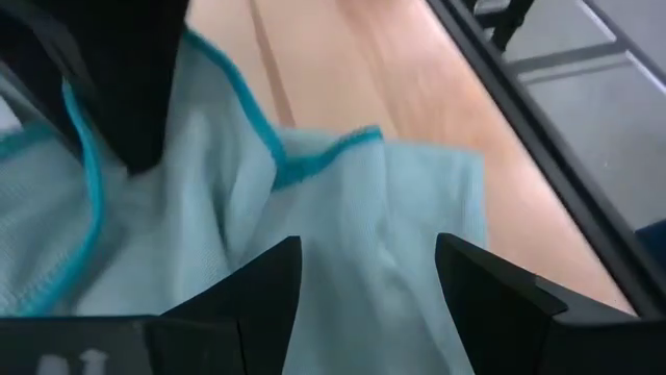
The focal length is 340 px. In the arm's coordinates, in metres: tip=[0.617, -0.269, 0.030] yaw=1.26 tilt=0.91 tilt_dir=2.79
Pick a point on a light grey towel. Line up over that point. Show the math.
Light grey towel: at (343, 220)
Spot straight below the gripper: (362, 265)
Error right in the picture: about -0.007 m
Error up in the picture: about 0.018 m
Picture right, in the arm's axes = (cos(yaw), sin(yaw)) = (cos(1.26), sin(1.26)) = (0.306, 0.952)
Picture up, in the arm's axes = (-sin(yaw), cos(yaw)) = (-0.952, 0.306)
Move = error right * picture right + error up * picture up = -0.007 * (0.306, 0.952) + 0.018 * (-0.952, 0.306) = (-0.019, -0.001) m
Target = tip + move = (0.617, -0.269) + (-0.019, -0.001) = (0.598, -0.270) m
Distance to move = sqrt((-0.019)^2 + (-0.001)^2) = 0.019 m
Lined up already (within 0.02 m)? 0.019 < 0.02, so yes
